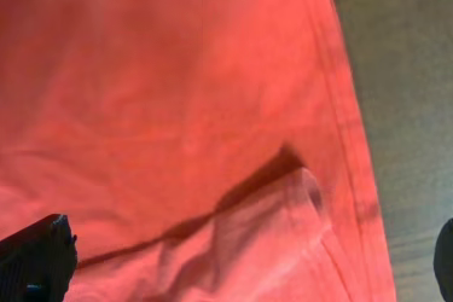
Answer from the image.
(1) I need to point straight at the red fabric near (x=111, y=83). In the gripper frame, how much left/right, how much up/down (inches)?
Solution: left 3.9 in and down 1.4 in
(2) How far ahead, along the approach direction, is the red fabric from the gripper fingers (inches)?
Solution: about 6.9 in
